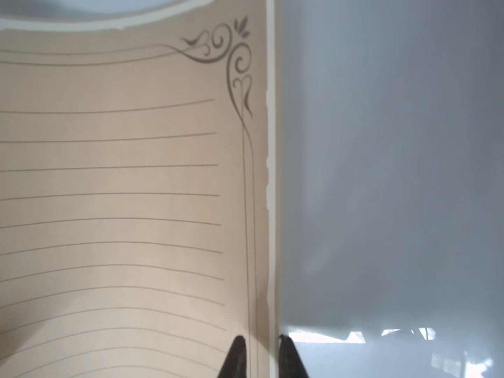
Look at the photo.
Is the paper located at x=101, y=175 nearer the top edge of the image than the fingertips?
Yes.
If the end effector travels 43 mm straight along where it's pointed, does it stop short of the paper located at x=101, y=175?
No.
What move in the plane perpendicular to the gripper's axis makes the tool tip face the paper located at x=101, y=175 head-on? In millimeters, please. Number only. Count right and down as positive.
-68, -56
